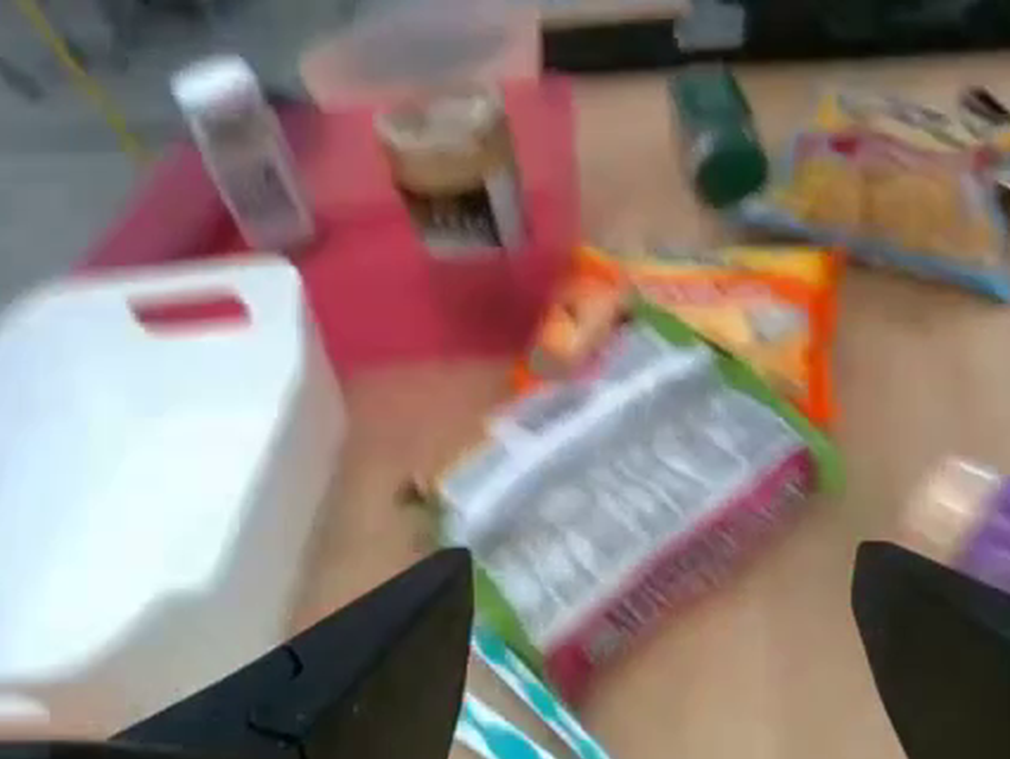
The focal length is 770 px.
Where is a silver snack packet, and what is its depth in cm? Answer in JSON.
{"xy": [629, 501], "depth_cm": 26.6}
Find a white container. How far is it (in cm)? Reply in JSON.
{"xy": [72, 477], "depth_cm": 35.6}
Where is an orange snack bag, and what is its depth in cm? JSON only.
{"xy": [736, 311], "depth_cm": 33.4}
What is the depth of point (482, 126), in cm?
32.5
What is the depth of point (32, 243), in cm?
235.9
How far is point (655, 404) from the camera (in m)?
0.29
